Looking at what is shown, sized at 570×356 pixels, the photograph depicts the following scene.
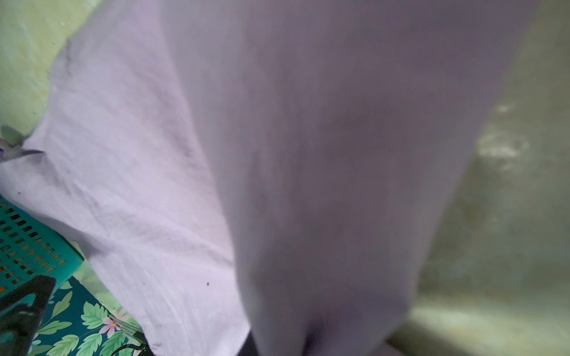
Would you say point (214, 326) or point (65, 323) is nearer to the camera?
point (214, 326)

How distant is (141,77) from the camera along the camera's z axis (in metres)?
0.067

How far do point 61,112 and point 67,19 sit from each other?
38mm

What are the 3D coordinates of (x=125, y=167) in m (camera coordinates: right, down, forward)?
(-0.073, -0.003, 0.090)

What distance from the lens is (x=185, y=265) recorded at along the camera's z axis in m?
0.118

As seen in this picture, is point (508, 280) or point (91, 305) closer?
point (508, 280)

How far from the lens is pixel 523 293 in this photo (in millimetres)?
56

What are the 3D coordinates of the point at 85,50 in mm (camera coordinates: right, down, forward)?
(-75, -43, 74)

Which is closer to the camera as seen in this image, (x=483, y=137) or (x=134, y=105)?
(x=483, y=137)

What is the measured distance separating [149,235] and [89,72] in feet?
0.258

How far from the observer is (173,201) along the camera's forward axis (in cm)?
8.9

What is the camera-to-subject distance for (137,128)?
0.076 metres

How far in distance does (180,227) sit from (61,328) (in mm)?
786

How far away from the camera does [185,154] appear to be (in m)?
0.075

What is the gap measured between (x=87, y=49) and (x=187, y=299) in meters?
0.137

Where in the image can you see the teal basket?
(25, 246)

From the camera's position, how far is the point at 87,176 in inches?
4.27

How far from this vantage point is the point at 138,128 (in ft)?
0.248

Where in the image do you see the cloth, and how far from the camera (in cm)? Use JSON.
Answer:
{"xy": [139, 153], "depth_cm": 8.1}
